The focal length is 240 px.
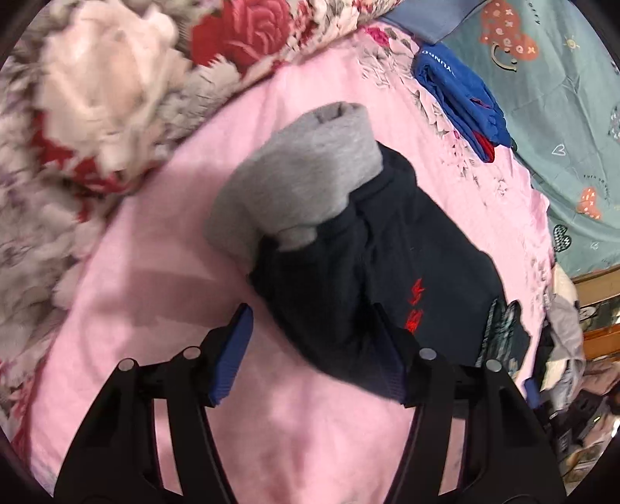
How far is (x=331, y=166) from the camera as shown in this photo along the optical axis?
0.097 metres

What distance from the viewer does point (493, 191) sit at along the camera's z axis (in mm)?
315

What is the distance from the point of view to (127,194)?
0.094 m

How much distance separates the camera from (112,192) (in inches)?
2.99

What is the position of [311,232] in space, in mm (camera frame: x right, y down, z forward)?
(1, -6, 102)

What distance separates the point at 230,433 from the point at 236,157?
0.158 metres

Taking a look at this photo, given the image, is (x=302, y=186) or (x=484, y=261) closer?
(x=302, y=186)

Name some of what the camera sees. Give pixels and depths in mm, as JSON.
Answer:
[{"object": "pants", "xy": [388, 271], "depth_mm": 129}, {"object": "grey ribbed cuff", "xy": [306, 175], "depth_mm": 97}]

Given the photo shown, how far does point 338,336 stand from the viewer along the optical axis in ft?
0.346

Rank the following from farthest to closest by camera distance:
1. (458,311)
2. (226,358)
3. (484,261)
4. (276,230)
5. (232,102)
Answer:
(484,261) → (458,311) → (232,102) → (276,230) → (226,358)

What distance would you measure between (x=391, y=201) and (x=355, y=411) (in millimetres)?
139

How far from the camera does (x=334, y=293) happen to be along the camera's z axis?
0.338 ft

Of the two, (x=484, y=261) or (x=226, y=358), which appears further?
(x=484, y=261)

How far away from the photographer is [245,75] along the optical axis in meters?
0.113

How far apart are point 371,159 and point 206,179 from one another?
0.090 meters

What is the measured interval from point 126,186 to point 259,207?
0.065 metres

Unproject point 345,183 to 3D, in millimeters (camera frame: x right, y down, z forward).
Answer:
(16, -28, 103)

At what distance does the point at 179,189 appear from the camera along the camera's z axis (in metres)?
0.113
